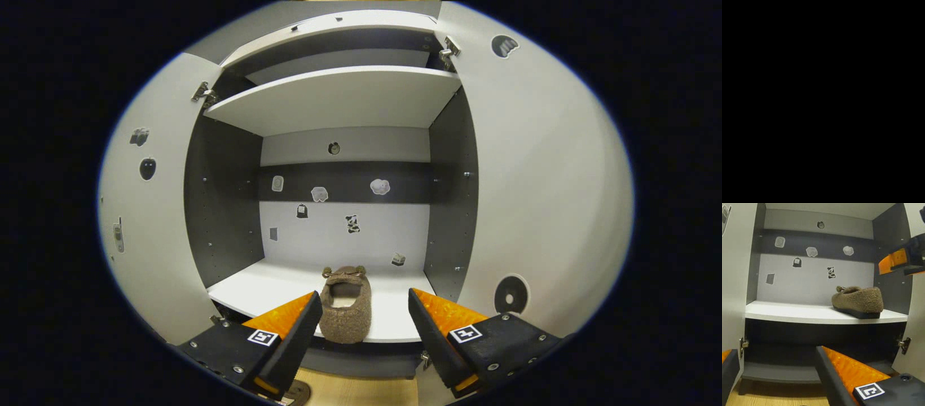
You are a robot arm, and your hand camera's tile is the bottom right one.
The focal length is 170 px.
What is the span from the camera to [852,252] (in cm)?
69.2

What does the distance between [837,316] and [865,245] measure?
44.0cm

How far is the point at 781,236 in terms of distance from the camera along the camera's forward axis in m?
0.612

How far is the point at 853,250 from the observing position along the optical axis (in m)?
0.692

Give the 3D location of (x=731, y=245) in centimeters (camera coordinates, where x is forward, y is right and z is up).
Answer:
(22.4, -14.9, 11.0)

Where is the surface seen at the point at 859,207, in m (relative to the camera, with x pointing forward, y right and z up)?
(0.566, 0.183, 0.433)

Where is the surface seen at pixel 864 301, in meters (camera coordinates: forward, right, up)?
(0.415, 0.106, 0.004)

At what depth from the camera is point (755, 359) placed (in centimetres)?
49.2

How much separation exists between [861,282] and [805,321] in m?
0.411

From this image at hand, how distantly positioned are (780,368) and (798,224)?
2.073ft

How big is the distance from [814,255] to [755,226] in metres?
0.288

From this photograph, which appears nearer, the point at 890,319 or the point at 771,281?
the point at 890,319

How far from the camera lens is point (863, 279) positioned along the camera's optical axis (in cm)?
72.4

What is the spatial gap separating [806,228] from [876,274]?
38.6cm

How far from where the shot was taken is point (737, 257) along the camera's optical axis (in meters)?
0.263

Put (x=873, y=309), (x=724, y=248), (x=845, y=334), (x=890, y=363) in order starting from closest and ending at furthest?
(x=724, y=248)
(x=873, y=309)
(x=890, y=363)
(x=845, y=334)

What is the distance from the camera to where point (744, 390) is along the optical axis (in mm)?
400

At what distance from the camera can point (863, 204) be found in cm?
53.2

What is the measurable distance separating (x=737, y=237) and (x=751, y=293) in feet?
1.025

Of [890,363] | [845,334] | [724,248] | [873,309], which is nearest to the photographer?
[724,248]

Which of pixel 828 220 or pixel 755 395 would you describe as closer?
pixel 755 395

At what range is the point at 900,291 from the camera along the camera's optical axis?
1.789 ft

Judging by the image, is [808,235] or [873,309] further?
[808,235]
